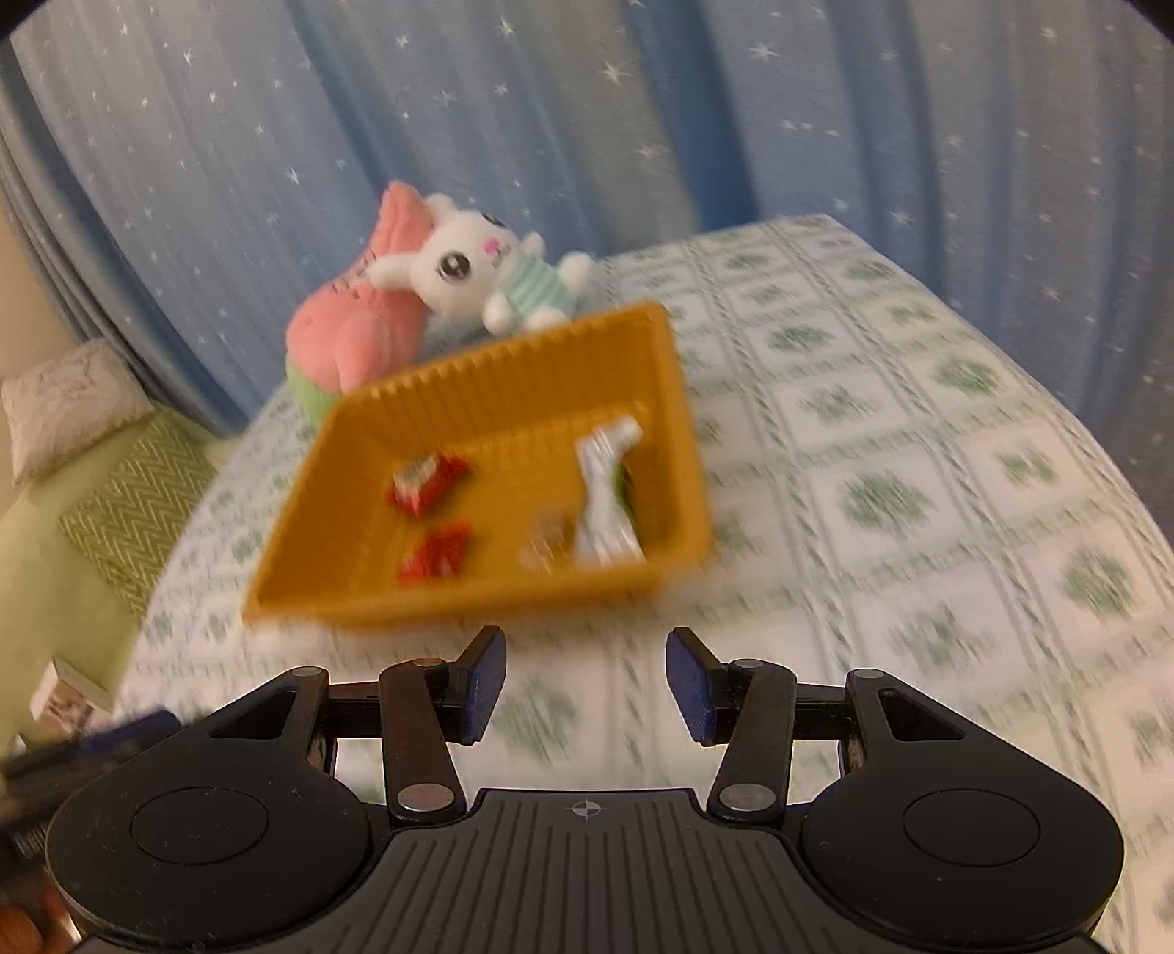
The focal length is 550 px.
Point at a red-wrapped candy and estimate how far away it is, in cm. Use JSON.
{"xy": [417, 488], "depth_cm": 36.1}
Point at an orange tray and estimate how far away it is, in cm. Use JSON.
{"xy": [511, 405], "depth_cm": 39.8}
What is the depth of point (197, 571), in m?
0.447
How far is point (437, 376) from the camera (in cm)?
38.9
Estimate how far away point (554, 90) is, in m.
0.541
